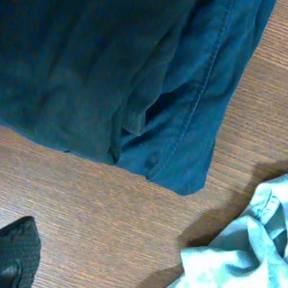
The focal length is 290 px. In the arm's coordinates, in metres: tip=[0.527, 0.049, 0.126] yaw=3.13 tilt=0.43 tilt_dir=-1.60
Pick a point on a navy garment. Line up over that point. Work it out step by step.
Navy garment: pixel (73, 58)
Spot straight below the gripper: (178, 177)
Offset right in the picture ≈ -0.057 m
Offset up in the picture ≈ 0.070 m
Picture right, in the arm's axes = (cos(yaw), sin(yaw)) = (cos(3.13), sin(3.13)) = (-1.000, 0.012)
Picture up, in the arm's axes = (-sin(yaw), cos(yaw)) = (-0.012, -1.000)
Move = offset right * picture right + offset up * picture up = -0.057 * (-1.000, 0.012) + 0.070 * (-0.012, -1.000) = (0.056, -0.071) m
New position = tip + move = (0.527, 0.049) + (0.056, -0.071) = (0.583, -0.022) m
Length of the move = sqrt(0.056^2 + (-0.071)^2) = 0.090 m
Lined up before the move (within 0.02 m)? 0.090 >= 0.02, so no
